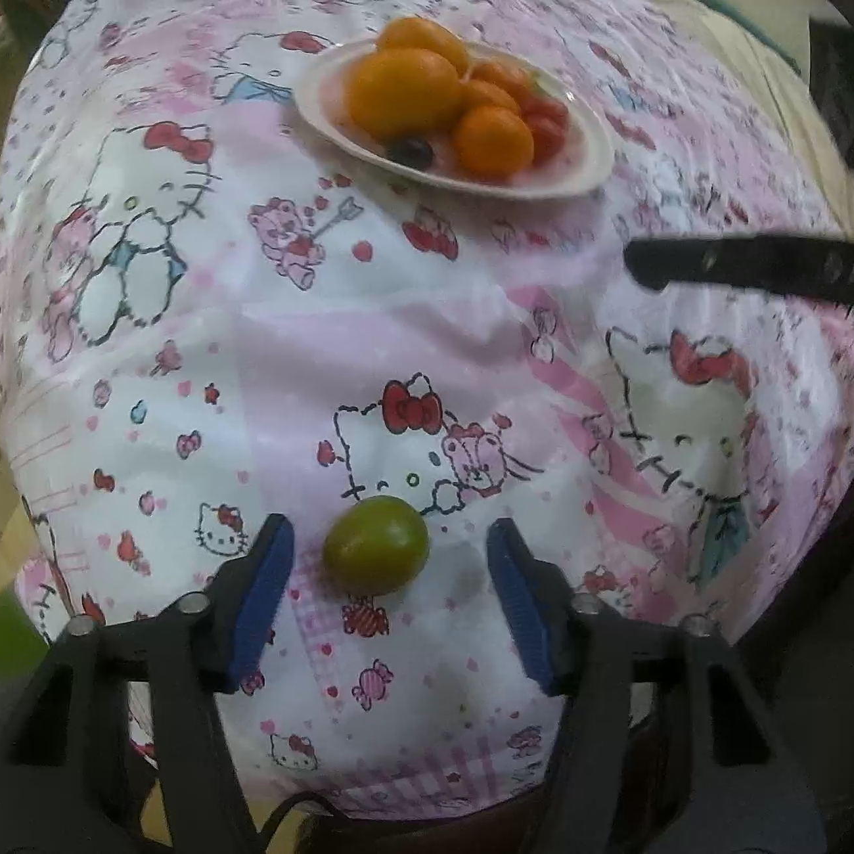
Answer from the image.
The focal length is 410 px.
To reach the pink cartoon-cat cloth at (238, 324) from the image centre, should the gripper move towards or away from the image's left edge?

towards

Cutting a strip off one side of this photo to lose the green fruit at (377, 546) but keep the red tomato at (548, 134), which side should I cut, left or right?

left

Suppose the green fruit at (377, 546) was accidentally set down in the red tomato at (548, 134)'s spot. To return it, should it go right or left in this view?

left

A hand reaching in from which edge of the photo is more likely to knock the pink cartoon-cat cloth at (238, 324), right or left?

left

